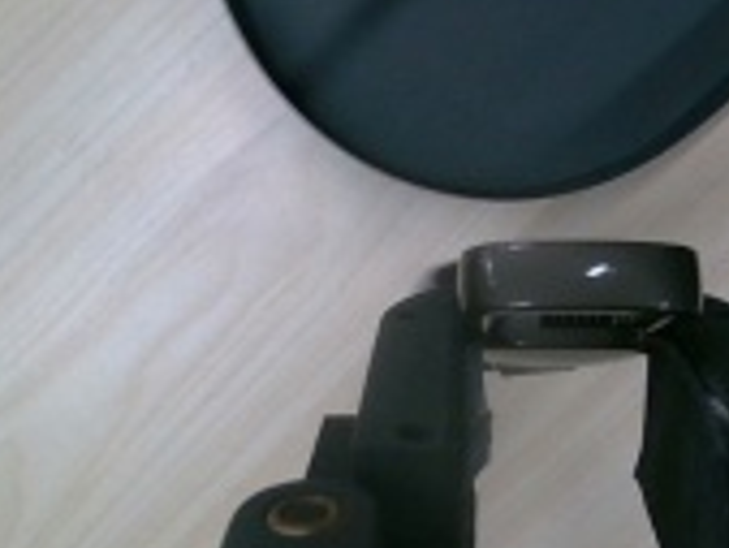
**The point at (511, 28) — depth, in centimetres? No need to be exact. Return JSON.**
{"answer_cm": 26}

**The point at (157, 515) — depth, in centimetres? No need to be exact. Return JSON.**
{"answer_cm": 29}

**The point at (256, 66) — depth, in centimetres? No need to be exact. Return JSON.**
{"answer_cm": 27}

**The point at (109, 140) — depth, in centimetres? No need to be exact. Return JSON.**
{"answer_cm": 28}

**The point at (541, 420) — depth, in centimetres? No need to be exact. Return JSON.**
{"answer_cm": 28}

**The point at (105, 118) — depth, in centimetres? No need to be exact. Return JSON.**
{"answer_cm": 28}

